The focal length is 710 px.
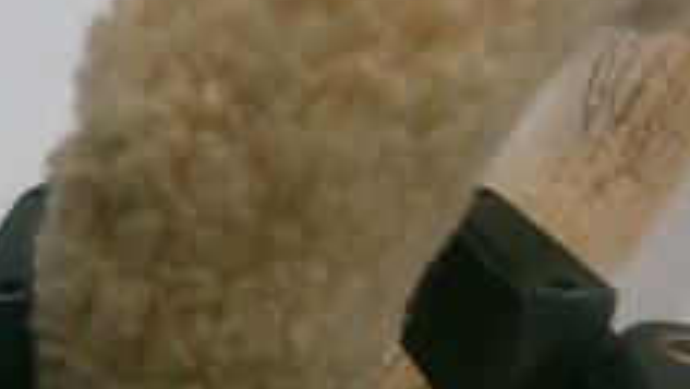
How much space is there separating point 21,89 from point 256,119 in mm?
146

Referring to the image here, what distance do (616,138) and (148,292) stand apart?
16.2 centimetres

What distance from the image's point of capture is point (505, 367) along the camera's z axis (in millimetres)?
85

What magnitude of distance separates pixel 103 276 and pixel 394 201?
0.029 m

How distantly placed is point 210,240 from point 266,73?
16 mm

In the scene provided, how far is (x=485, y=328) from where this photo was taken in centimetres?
8.9

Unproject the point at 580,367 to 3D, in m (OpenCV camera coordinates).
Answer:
(0.026, 0.020, 0.085)

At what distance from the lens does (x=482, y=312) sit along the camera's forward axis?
90 millimetres

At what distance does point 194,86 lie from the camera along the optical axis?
6.3cm

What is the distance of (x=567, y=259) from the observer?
9.2 cm

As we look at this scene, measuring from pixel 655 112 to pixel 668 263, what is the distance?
0.154ft

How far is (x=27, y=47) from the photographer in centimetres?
19.6

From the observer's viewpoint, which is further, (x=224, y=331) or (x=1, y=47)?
(x=1, y=47)

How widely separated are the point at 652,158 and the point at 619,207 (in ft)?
0.061

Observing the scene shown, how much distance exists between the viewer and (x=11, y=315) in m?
0.074

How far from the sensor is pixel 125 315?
0.222 ft

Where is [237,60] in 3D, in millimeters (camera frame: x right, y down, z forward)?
(-10, -12, 64)

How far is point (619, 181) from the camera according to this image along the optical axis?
0.655 feet

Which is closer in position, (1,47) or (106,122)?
(106,122)

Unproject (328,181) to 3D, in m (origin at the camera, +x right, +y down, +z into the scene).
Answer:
(-0.002, -0.001, 0.067)
